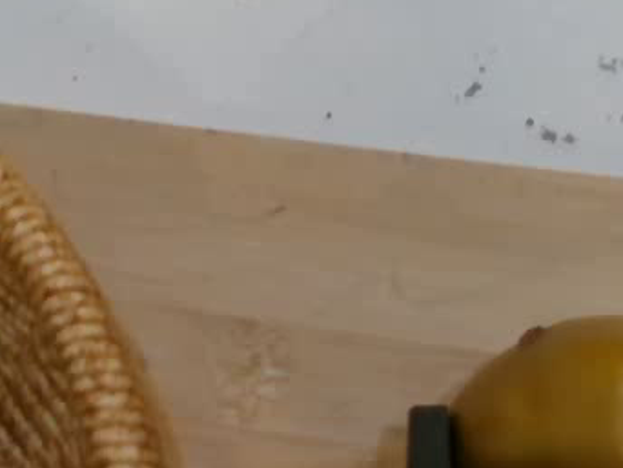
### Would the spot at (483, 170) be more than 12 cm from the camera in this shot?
yes

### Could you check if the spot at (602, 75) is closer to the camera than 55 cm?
yes

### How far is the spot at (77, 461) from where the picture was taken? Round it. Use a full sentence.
The photo places the spot at (77, 461) at a depth of 23 cm.

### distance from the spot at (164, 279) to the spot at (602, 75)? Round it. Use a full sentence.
A straight line from the spot at (164, 279) to the spot at (602, 75) would be 12 cm long.

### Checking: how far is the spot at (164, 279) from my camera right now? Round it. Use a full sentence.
The depth of the spot at (164, 279) is 26 cm.

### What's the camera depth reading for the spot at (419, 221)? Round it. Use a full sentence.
The camera's distance to the spot at (419, 221) comes out to 26 cm.

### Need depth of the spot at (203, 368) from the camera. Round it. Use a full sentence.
The camera's distance to the spot at (203, 368) comes out to 25 cm.

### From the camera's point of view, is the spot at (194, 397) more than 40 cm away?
no

